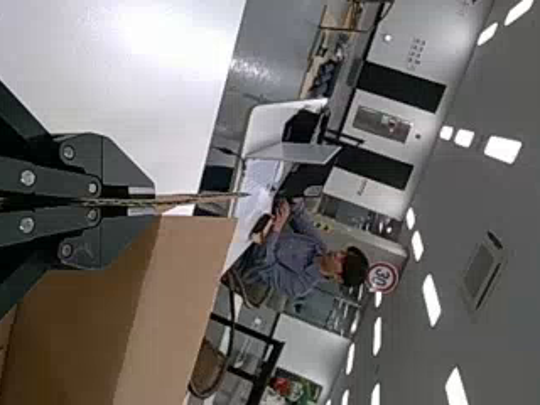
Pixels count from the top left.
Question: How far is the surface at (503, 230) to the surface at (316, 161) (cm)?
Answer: 374.5 centimetres

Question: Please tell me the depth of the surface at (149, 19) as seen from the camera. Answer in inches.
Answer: 14.6 inches

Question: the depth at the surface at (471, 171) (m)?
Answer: 5.720 metres

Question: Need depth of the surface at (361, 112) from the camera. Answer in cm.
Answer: 1040.5 centimetres

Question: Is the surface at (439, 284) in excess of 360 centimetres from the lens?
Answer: yep

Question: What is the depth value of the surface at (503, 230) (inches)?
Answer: 150.2 inches

